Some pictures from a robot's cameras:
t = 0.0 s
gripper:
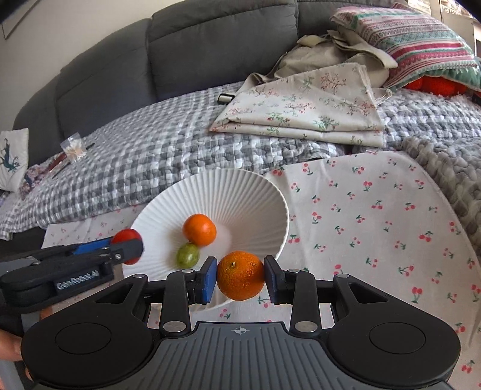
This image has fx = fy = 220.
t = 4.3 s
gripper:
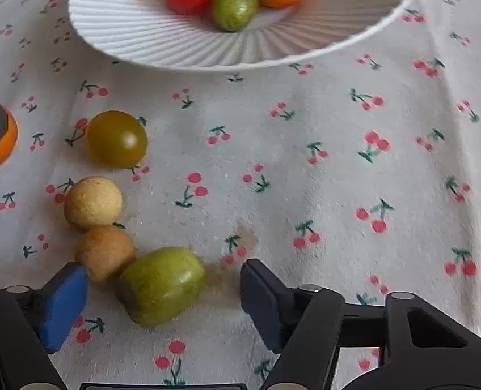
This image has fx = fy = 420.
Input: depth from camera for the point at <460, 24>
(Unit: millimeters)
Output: 229 mm
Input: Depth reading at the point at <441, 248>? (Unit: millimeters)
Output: 166 mm
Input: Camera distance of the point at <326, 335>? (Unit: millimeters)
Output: 79 mm
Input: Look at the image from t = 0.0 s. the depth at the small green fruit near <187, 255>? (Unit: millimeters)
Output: 254 mm
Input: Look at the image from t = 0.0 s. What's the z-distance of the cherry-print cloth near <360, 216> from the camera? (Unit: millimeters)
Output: 249 mm
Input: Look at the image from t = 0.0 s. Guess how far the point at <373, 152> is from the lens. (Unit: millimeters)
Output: 296 mm
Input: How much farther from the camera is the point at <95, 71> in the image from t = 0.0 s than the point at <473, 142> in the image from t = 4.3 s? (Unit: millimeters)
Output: 522 mm
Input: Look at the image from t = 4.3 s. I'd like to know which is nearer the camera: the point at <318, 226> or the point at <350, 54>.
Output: the point at <318, 226>
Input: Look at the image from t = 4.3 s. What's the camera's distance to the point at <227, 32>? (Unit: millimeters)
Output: 238 mm
